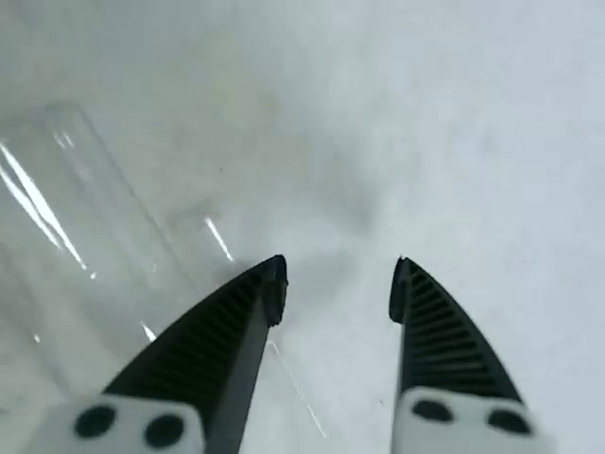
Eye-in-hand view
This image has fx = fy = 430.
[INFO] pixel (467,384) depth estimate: 0.085 meters
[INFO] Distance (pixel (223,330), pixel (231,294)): 0.014 meters
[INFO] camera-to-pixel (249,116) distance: 0.130 meters
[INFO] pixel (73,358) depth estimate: 0.148 meters
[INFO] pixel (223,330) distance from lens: 0.102 meters
